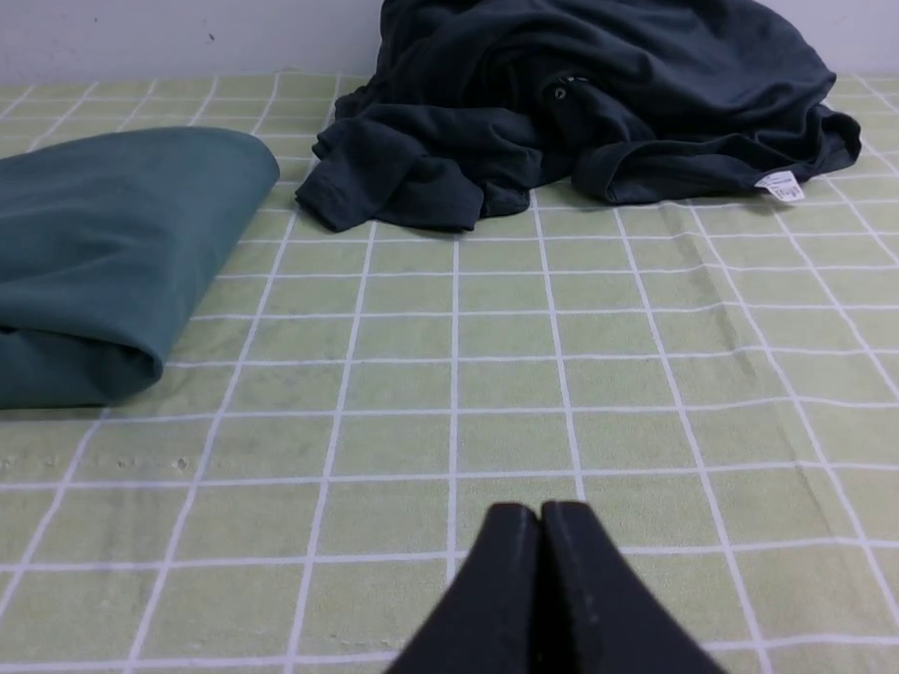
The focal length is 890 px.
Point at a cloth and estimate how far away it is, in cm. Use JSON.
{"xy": [616, 76], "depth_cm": 48.9}
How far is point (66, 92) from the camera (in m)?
0.682
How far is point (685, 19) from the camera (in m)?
0.544
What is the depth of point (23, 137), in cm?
61.0
